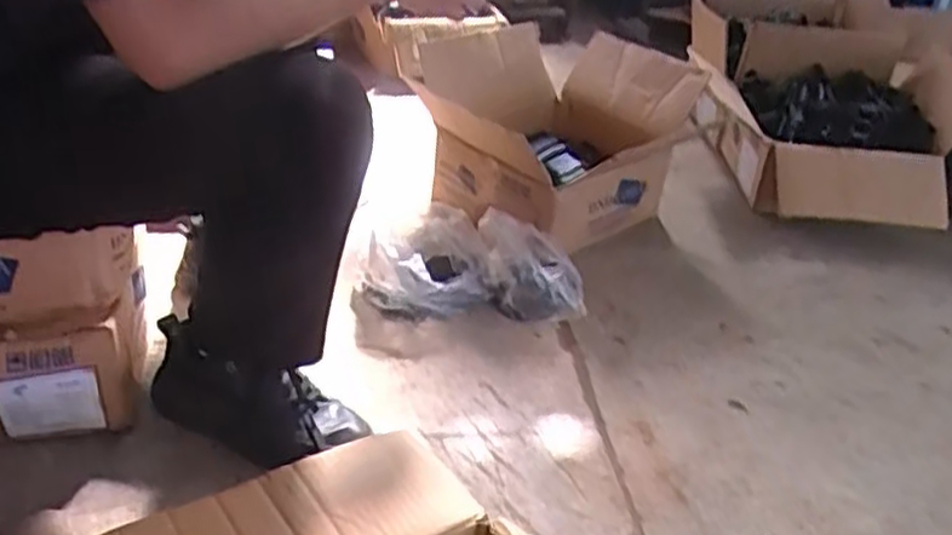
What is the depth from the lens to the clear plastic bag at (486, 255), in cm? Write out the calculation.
Edge pixels: (361, 278), (583, 284)
Real size parallel to the image plane ≈ 33.2 cm
Size in the image = √((583 - 361)² + (284 - 278)²) = 222 px
Focal length ≈ 860 px
Depth = focal length · real size / size in the image = 860 · 33.2 / 222 = 128.6 cm
